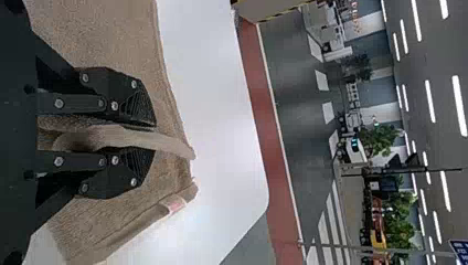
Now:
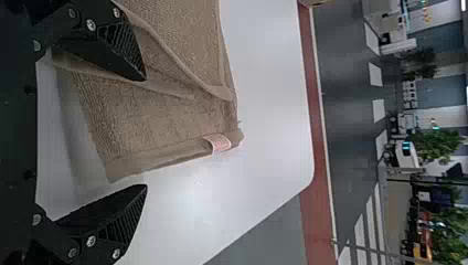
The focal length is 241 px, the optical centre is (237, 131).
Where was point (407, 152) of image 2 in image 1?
[356, 148]
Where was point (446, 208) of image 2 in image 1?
[392, 193]
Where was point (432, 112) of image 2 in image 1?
[372, 109]
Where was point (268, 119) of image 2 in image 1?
[221, 160]
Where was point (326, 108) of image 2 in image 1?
[280, 117]
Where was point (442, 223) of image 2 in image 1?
[390, 208]
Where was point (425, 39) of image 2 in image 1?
[359, 46]
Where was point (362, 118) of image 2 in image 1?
[314, 121]
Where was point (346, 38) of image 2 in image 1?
[292, 49]
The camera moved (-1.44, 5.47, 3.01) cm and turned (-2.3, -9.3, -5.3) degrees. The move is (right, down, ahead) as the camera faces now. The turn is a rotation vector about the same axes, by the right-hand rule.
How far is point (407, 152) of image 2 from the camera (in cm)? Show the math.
In image 1: (356, 148)
Lens distortion: small
With the camera's turn undone = (356, 148) rotated by (2.3, 9.3, 5.3) degrees = (407, 153)
Parallax in y = 153 − 152 = 1 px, too small to triangulate
Depth by eye ≈ 619.2 cm
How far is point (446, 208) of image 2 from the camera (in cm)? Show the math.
In image 1: (392, 193)
Lens distortion: small
With the camera's turn undone = (392, 193) rotated by (2.3, 9.3, 5.3) degrees = (445, 208)
Parallax in x = 445 − 446 = -1 px, too small to triangulate
Depth by eye ≈ 1056.9 cm
